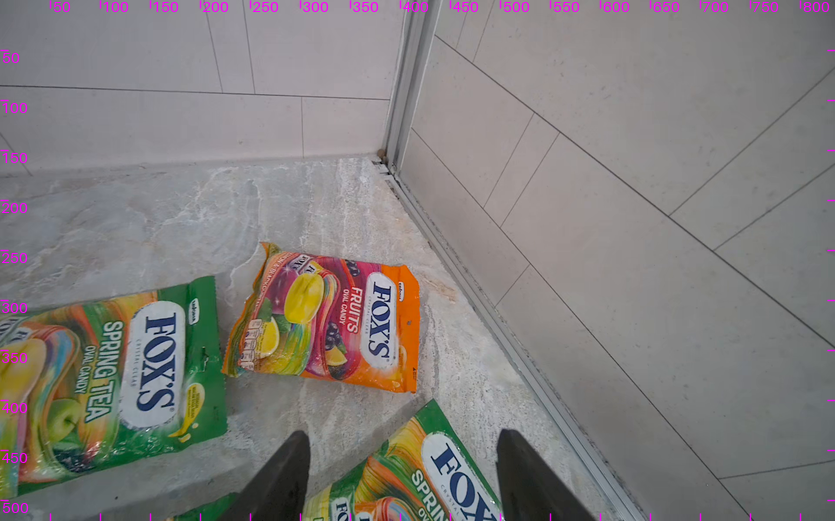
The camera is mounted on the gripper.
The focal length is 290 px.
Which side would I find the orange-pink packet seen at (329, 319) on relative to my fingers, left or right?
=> left
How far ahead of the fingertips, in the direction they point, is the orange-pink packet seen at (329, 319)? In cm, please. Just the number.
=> 15.6
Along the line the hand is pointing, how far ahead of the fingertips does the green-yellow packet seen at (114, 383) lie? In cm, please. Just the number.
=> 9.0
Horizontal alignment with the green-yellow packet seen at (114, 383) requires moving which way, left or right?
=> left
